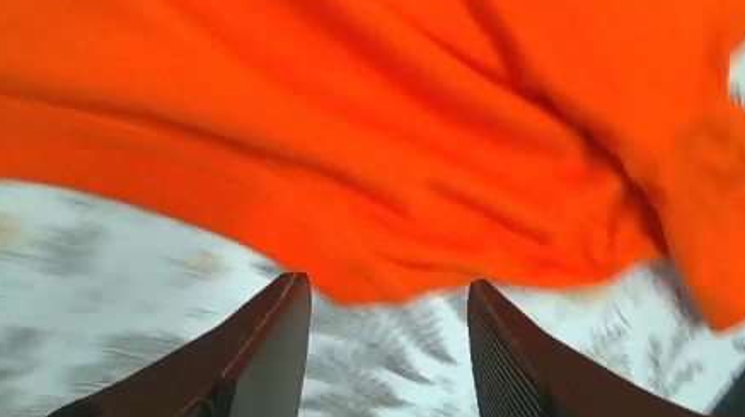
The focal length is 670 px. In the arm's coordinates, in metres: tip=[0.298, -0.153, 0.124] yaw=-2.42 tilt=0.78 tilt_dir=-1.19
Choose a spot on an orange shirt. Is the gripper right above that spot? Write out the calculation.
Orange shirt: pixel (404, 43)
Going straight down, the gripper lands at: (303, 224)
Offset right in the image: about 0.033 m
Offset up in the image: about 0.062 m
Image right, in the arm's axes = (cos(yaw), sin(yaw)) = (cos(-2.42), sin(-2.42)) = (-0.751, -0.661)
Image up, in the arm's axes = (-sin(yaw), cos(yaw)) = (0.661, -0.751)
Move = offset right * image right + offset up * image up = 0.033 * (-0.751, -0.661) + 0.062 * (0.661, -0.751) = (0.016, -0.068) m
New position = tip + move = (0.298, -0.153) + (0.016, -0.068) = (0.314, -0.221) m
Distance to move = sqrt(0.016^2 + (-0.068)^2) = 0.070 m
Lined up (within 0.02 m)? 0.070 >= 0.02, so no
